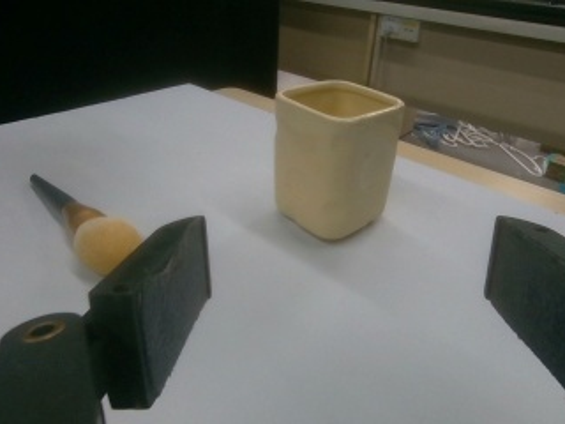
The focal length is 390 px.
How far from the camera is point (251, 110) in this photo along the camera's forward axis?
23.08 inches

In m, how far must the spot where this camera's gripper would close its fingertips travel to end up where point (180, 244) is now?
0.05

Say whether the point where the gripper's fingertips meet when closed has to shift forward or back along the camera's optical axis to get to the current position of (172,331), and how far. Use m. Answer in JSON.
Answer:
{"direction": "back", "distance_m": 0.034}

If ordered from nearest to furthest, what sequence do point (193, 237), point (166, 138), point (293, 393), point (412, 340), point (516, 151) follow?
point (193, 237), point (293, 393), point (412, 340), point (166, 138), point (516, 151)

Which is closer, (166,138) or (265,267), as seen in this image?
(265,267)

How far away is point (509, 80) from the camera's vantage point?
1354 millimetres

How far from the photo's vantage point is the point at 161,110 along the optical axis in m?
0.57

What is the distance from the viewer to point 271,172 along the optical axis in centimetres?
42.4

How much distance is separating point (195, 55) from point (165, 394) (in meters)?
1.40

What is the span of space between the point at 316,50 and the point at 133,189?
1.65 meters

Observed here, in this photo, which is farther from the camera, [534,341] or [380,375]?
[380,375]

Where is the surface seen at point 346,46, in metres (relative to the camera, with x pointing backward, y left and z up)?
(-1.708, -0.292, 0.745)

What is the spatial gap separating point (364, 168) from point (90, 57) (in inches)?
42.14

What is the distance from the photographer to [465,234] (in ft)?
1.10

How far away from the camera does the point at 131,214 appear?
352mm

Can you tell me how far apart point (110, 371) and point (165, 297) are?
0.01 meters

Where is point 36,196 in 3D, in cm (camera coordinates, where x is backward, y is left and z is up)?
(-37.4, 22.9, 1.4)

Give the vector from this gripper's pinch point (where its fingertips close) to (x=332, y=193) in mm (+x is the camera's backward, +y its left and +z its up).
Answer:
(-180, -21, 21)

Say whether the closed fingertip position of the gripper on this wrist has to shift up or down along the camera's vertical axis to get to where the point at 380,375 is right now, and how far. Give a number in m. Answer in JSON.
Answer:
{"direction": "down", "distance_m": 0.089}

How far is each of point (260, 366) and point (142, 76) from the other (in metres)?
1.23

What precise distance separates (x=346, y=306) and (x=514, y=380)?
11.0 centimetres

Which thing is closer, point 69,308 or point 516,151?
point 69,308

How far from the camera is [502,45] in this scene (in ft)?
4.33

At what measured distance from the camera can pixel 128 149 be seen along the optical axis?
1.519ft

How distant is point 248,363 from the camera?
228 millimetres

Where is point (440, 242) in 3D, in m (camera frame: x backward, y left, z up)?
(-0.324, -0.138, -0.027)

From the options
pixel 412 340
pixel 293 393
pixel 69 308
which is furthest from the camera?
pixel 69 308
